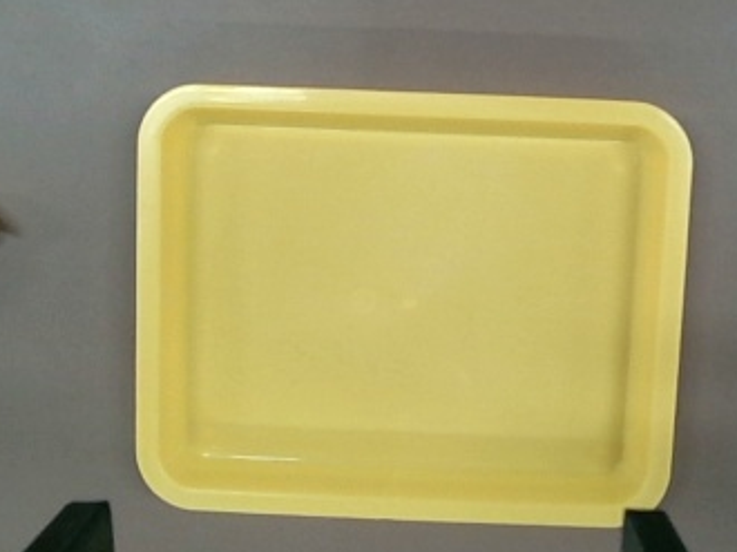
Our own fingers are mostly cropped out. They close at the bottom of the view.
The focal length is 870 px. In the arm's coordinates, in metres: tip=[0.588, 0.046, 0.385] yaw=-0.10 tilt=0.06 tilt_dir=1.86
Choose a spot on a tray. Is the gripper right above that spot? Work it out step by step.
Tray: at (412, 298)
Going straight down, the gripper lands at: (425, 269)
Gap right in the image: about -0.009 m
Gap up in the image: about -0.018 m
Image right, in the arm's axes = (cos(yaw), sin(yaw)) = (cos(-0.10), sin(-0.10)) = (0.995, -0.100)
Image up, in the arm's axes = (-sin(yaw), cos(yaw)) = (0.100, 0.995)
Move = gap right * image right + gap up * image up = -0.009 * (0.995, -0.100) + (-0.018) * (0.100, 0.995) = (-0.011, -0.017) m
New position = tip + move = (0.588, 0.046) + (-0.011, -0.017) = (0.577, 0.029) m
Length of the move = sqrt((-0.011)^2 + (-0.017)^2) = 0.02025 m
Lined up (within 0.02 m)? 0.02025 >= 0.02, so no
